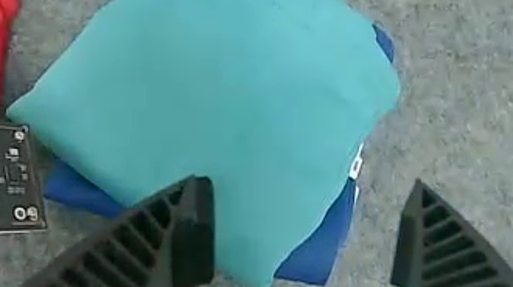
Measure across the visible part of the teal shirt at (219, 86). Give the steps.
Physical size ≈ 14.0 cm
Edge pixels: (114, 0), (341, 185)
Apparent size = √((341 − 114)² + (185 − 0)²) = 293 px
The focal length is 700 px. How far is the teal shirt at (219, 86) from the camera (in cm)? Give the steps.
Depth = focal length × physical size / apparent size = 700 × 14.0 / 293 = 33.4 cm
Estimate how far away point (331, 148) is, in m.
0.337
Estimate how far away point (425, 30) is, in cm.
48.8
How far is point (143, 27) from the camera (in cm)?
33.2
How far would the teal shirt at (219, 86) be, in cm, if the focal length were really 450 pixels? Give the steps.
Depth = focal length × physical size / apparent size = 450 × 14.0 / 293 = 21.5 cm
